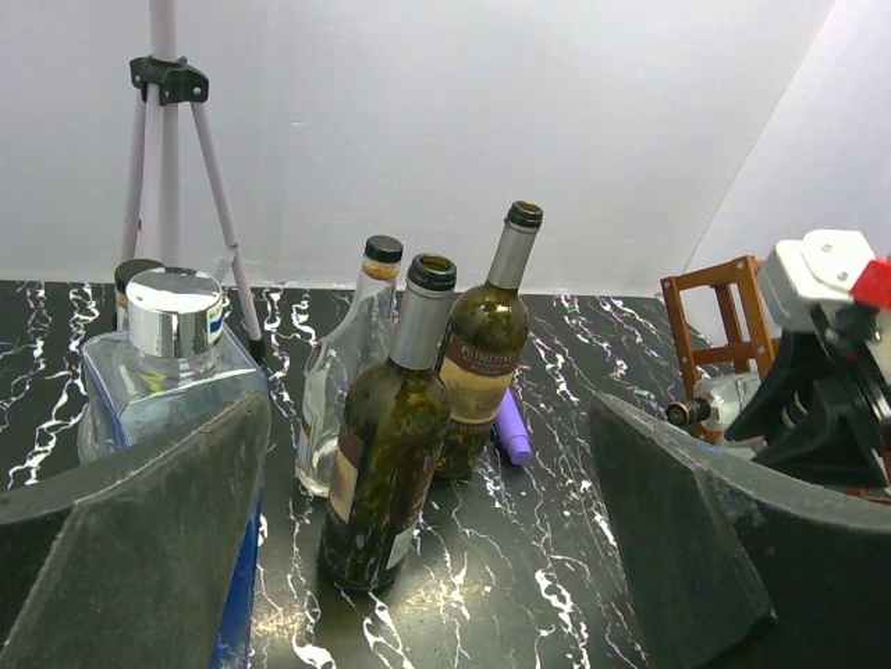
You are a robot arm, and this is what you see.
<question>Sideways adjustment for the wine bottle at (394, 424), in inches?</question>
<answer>left 1.0</answer>
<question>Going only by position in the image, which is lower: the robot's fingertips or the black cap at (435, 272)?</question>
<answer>the robot's fingertips</answer>
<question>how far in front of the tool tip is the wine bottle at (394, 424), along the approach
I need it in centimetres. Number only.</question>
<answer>10.3</answer>
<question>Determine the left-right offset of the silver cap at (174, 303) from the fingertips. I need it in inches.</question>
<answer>left 3.8</answer>
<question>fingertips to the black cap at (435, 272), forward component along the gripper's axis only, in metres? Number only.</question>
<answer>0.148</answer>
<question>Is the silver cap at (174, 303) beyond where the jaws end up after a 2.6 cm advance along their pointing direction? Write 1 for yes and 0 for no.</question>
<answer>1</answer>
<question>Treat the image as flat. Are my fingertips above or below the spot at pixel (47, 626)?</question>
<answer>above</answer>
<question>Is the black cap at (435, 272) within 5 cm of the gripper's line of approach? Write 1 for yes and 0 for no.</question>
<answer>0</answer>
